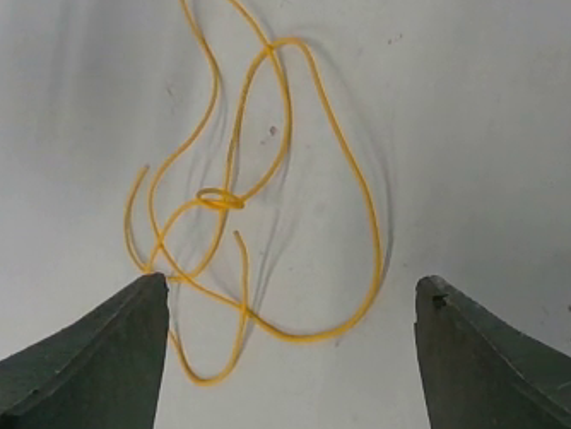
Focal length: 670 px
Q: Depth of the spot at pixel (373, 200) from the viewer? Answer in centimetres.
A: About 22.4 centimeters
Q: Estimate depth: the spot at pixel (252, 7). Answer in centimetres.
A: About 27.0 centimeters
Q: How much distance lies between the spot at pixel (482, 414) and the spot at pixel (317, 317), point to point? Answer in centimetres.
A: About 14.5 centimeters
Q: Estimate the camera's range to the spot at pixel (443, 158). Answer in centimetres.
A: About 20.6 centimeters
